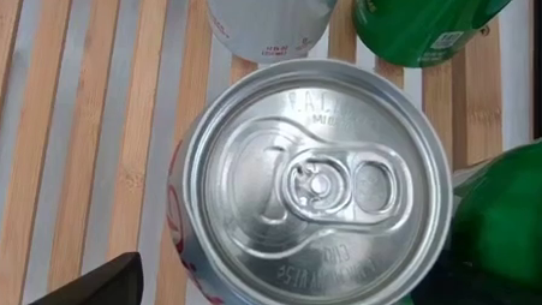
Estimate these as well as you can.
Could you estimate how far the silver can seen at (311, 198) is from the camera in centimeters? Digits only.
Answer: 8.3
How wide does the hand have to open to take the silver can seen at (311, 198) in centimeters? Digits only.
Answer: 6.3
Find the depth of the green can seen at (512, 221). I need it in centimeters. Digits only.
Answer: 9.1
